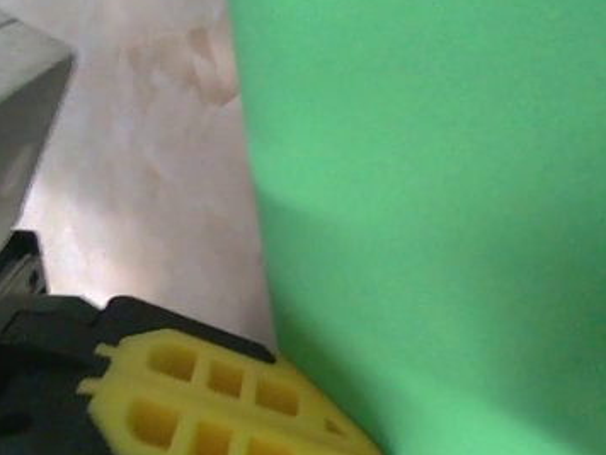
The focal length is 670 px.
Which would the camera see as farther away: point (14, 123) or point (215, 430)?
point (215, 430)
Checking: how far is point (92, 213) from my camera right now? Answer in cm.
24.8
Point (283, 161) or point (516, 414), which one's closer?
point (516, 414)
Camera distance of point (2, 360)? Answer in cm.
13.3
From this vantage point, how far off is point (336, 288)? Answer in cm.
13.8
